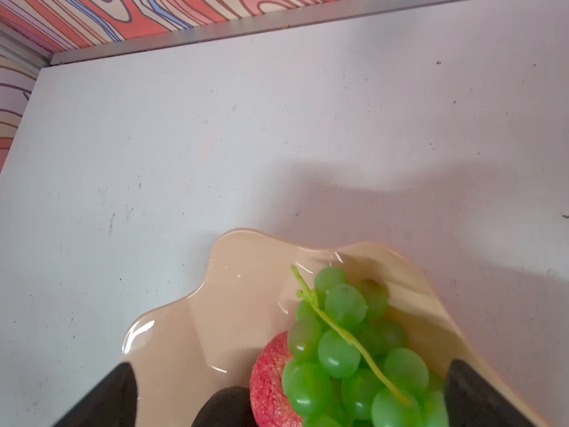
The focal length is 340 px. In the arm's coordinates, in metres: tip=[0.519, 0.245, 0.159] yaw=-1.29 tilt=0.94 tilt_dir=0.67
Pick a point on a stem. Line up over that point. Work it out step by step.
Stem: at (349, 340)
Going straight down, the gripper lands at: (355, 359)
Error right in the image ≈ -0.002 m
Error up in the image ≈ 0.008 m
Image right, in the arm's axes = (cos(yaw), sin(yaw)) = (cos(-1.29), sin(-1.29)) = (0.277, -0.961)
Image up, in the arm's axes = (-sin(yaw), cos(yaw)) = (0.961, 0.277)
Move = error right · image right + error up · image up = -0.002 · (0.277, -0.961) + 0.008 · (0.961, 0.277) = (0.007, 0.004) m
Goal = tip + move = (0.519, 0.245) + (0.007, 0.004) = (0.526, 0.249) m
Distance to move = √(0.007² + 0.004²) = 0.008 m
Lined up before the move (within 0.02 m)? 0.008 < 0.02, so yes
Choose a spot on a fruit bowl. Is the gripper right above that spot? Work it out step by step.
Fruit bowl: at (239, 246)
Going straight down, the gripper lands at: (355, 359)
Error right in the image ≈ -0.076 m
Error up in the image ≈ 0.060 m
Image right, in the arm's axes = (cos(yaw), sin(yaw)) = (cos(-1.29), sin(-1.29)) = (0.277, -0.961)
Image up, in the arm's axes = (-sin(yaw), cos(yaw)) = (0.961, 0.277)
Move = error right · image right + error up · image up = -0.076 · (0.277, -0.961) + 0.060 · (0.961, 0.277) = (0.037, 0.090) m
Goal = tip + move = (0.519, 0.245) + (0.037, 0.090) = (0.556, 0.335) m
Distance to move = √(0.037² + 0.090²) = 0.097 m
Lined up (within 0.02 m)? 0.097 ≥ 0.02, so no
